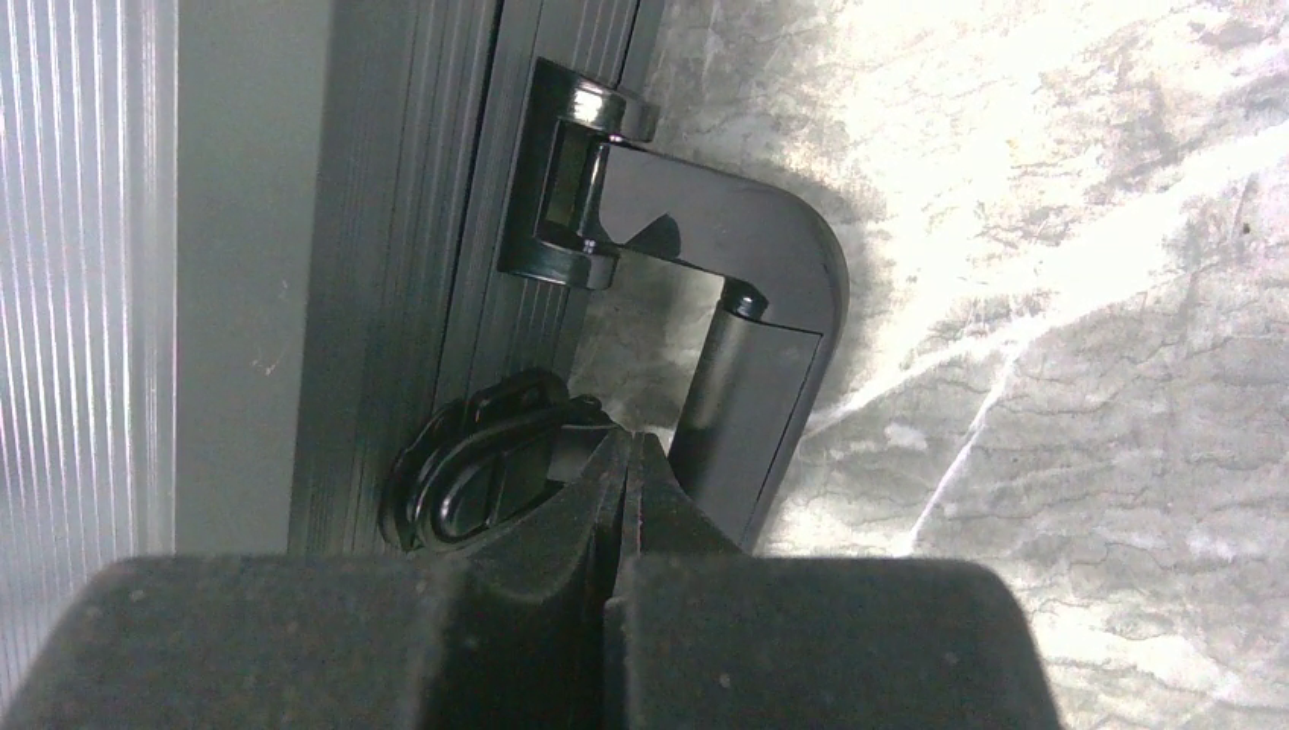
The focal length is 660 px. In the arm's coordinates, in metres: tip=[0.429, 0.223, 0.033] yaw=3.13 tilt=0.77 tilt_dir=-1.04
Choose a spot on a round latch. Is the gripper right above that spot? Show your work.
Round latch: pixel (471, 479)
Spot straight below the gripper: (675, 416)
Error right in the image ~ -0.013 m
Error up in the image ~ 0.003 m
Image right, in the arm's axes = (cos(yaw), sin(yaw)) = (cos(3.13), sin(3.13)) = (-1.000, 0.012)
Image up, in the arm's axes = (-sin(yaw), cos(yaw)) = (-0.012, -1.000)
Move = error right * image right + error up * image up = -0.013 * (-1.000, 0.012) + 0.003 * (-0.012, -1.000) = (0.013, -0.003) m
Target = tip + move = (0.429, 0.223) + (0.013, -0.003) = (0.442, 0.220) m
Distance to move = sqrt(0.013**2 + (-0.003)**2) = 0.013 m
Lined up (within 0.02 m)? 0.013 < 0.02, so yes
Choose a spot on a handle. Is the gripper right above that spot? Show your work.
Handle: pixel (730, 276)
Spot straight below the gripper: (675, 416)
Error right in the image ~ 0.026 m
Error up in the image ~ 0.039 m
Image right, in the arm's axes = (cos(yaw), sin(yaw)) = (cos(3.13), sin(3.13)) = (-1.000, 0.012)
Image up, in the arm's axes = (-sin(yaw), cos(yaw)) = (-0.012, -1.000)
Move = error right * image right + error up * image up = 0.026 * (-1.000, 0.012) + 0.039 * (-0.012, -1.000) = (-0.026, -0.039) m
Target = tip + move = (0.429, 0.223) + (-0.026, -0.039) = (0.403, 0.184) m
Distance to move = sqrt((-0.026)**2 + (-0.039)**2) = 0.047 m
Lined up (within 0.02 m)? 0.047 >= 0.02, so no
